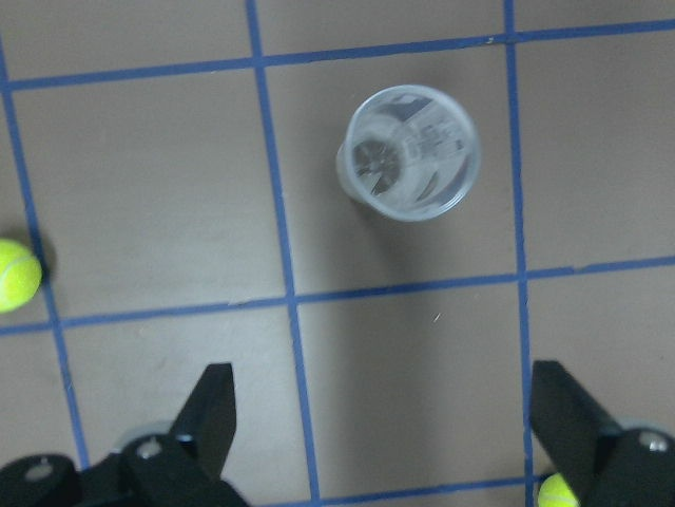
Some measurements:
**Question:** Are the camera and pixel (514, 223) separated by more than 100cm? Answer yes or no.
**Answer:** no

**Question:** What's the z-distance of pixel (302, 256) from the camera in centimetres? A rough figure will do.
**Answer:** Maybe 50cm.

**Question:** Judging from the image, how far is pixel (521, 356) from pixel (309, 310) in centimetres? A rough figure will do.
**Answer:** Approximately 23cm.

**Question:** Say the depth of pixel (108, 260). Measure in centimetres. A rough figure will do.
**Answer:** 49cm, roughly.

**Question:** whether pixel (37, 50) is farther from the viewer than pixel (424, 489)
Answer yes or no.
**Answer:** no

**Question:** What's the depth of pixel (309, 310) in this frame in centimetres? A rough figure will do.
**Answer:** About 51cm from the camera.

